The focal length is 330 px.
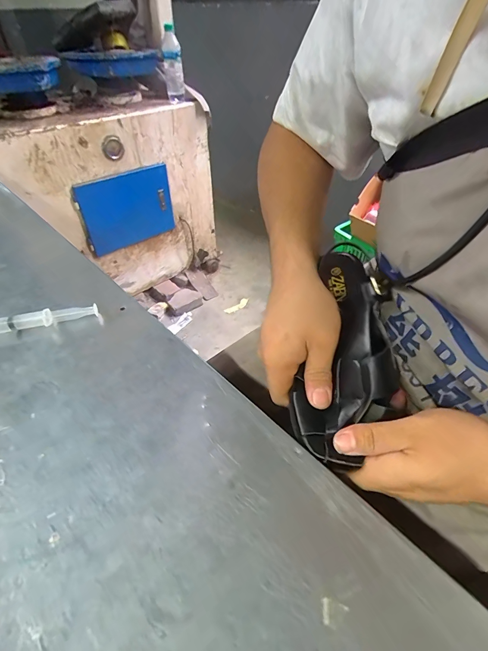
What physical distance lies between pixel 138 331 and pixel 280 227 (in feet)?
0.644

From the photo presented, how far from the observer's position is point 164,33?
3.963 feet

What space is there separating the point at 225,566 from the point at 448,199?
282 millimetres

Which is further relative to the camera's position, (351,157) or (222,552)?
(351,157)

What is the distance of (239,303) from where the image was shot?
1.607 m

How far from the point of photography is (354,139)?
0.332m

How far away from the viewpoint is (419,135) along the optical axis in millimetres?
222

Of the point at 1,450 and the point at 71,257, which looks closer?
the point at 1,450

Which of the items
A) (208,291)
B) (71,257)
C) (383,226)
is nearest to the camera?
(383,226)

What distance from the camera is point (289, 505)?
0.238 m

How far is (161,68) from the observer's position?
1.293m

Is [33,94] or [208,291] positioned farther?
[208,291]

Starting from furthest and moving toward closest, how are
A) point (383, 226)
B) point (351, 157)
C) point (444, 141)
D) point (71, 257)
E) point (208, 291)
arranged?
1. point (208, 291)
2. point (71, 257)
3. point (351, 157)
4. point (383, 226)
5. point (444, 141)

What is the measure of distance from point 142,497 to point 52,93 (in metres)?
1.624

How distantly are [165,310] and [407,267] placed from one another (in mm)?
1374

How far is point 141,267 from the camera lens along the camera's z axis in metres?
1.518

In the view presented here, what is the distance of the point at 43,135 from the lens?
108.4 cm

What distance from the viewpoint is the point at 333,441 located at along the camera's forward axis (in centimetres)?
27.6

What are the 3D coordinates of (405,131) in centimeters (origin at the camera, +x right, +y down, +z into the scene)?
(11.5, -13.8, 23.2)

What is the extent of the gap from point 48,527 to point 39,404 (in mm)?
116

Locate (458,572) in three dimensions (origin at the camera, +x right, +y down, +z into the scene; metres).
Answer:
(0.196, 0.226, 0.299)

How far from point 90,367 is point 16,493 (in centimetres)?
12.3

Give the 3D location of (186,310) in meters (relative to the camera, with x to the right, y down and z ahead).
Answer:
(-0.269, -0.070, 1.536)
